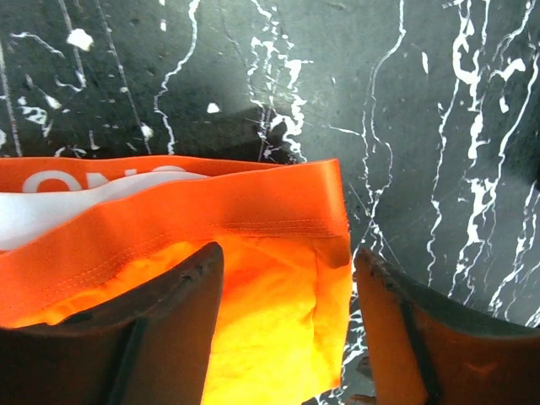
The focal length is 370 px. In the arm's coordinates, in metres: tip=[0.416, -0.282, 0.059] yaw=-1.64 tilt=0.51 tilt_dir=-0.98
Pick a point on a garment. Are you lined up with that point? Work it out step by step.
Garment: pixel (267, 208)
Going straight down, the gripper lands at: (287, 249)
Error right in the picture ≈ -0.007 m
Error up in the picture ≈ 0.021 m
Picture right, in the arm's axes = (cos(yaw), sin(yaw)) = (cos(-1.64), sin(-1.64)) = (-0.069, -0.998)
Picture up, in the arm's axes = (-sin(yaw), cos(yaw)) = (0.998, -0.069)
Move = error right · picture right + error up · picture up = -0.007 · (-0.069, -0.998) + 0.021 · (0.998, -0.069) = (0.021, 0.006) m
New position = tip + move = (0.416, -0.282) + (0.021, 0.006) = (0.437, -0.276) m
Length of the move = √(0.021² + 0.006²) = 0.022 m
Lined up (within 0.02 m)? 0.022 ≥ 0.02, so no
